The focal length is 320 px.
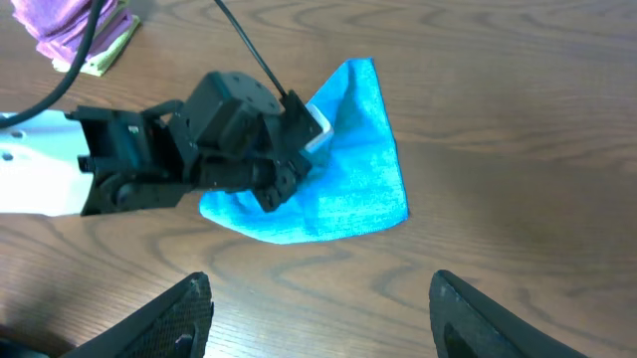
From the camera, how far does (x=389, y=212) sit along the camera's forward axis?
1.441 ft

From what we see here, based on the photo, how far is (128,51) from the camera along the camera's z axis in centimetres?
63.9

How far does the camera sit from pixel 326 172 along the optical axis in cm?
47.8

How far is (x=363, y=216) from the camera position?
44.3 cm

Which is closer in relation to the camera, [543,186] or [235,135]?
[235,135]

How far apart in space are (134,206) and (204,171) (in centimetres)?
6.4

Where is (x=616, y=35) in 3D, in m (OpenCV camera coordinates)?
(0.480, -0.227, 0.512)

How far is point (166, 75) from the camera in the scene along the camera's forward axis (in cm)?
60.0

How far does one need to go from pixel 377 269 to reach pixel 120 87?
564 mm

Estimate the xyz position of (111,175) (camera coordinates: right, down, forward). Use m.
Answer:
(-0.145, -0.001, 0.228)

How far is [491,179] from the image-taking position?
446mm

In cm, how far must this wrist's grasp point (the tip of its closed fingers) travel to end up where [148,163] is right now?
20.6

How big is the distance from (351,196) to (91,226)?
0.405m

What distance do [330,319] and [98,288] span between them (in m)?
0.335

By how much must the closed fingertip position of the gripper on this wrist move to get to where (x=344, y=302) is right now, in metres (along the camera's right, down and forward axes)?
(0.037, 0.124, 0.313)

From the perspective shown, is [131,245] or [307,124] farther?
[131,245]

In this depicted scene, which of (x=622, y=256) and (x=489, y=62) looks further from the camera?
(x=489, y=62)

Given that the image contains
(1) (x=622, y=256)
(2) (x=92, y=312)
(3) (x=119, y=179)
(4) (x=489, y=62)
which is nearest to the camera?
(3) (x=119, y=179)

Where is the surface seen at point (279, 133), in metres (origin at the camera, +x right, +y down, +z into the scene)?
(-0.037, -0.044, 0.327)

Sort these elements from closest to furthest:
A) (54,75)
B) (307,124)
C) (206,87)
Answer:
(206,87)
(307,124)
(54,75)

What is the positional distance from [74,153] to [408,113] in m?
0.430

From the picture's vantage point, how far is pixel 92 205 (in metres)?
0.236

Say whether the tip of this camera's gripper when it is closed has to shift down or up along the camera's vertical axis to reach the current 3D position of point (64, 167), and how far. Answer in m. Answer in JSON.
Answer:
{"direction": "up", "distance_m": 0.041}

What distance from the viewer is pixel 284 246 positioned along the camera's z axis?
0.446m

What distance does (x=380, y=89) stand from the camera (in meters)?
0.526

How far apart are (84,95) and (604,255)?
0.858 metres

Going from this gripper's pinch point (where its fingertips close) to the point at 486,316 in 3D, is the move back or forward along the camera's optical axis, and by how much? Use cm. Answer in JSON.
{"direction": "back", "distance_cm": 2.8}
